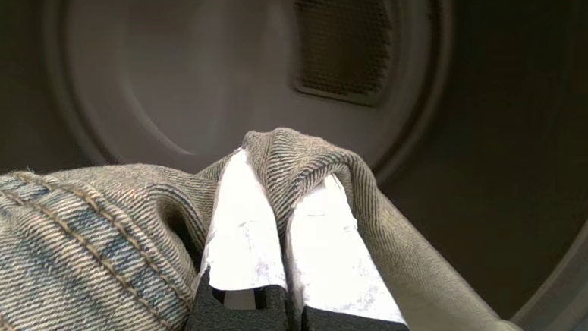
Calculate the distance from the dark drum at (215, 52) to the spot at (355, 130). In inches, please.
10.9
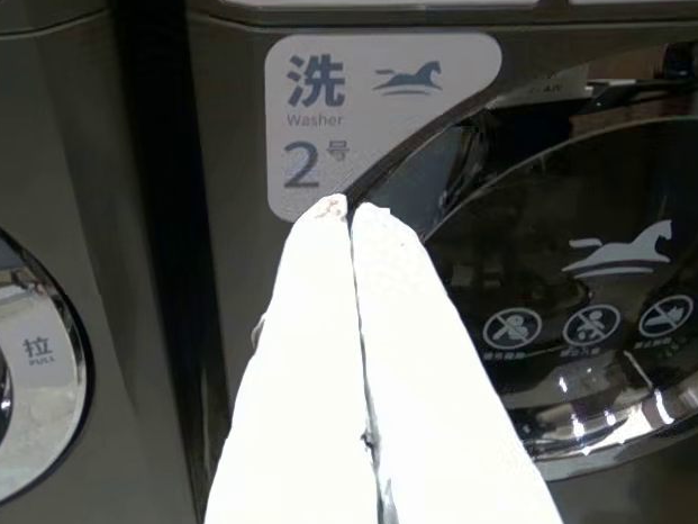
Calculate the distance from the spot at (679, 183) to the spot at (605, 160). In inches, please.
3.2
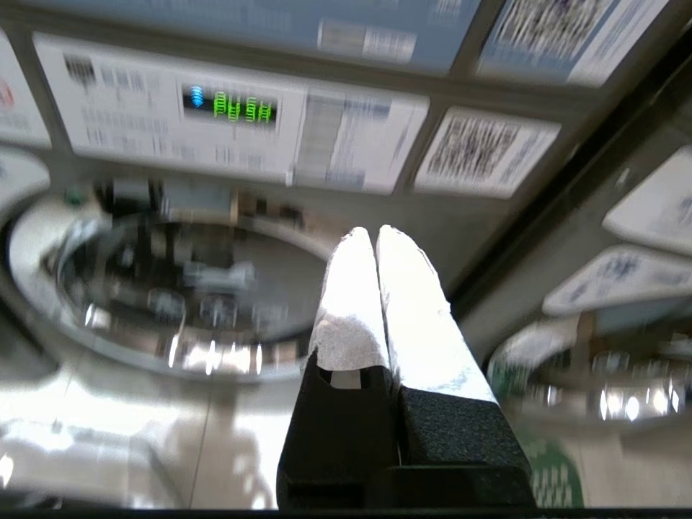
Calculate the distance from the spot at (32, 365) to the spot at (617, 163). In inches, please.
46.2
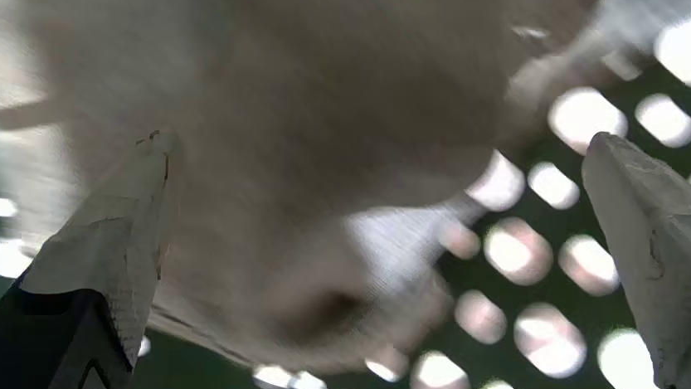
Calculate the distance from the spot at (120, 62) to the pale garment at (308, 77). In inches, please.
2.2
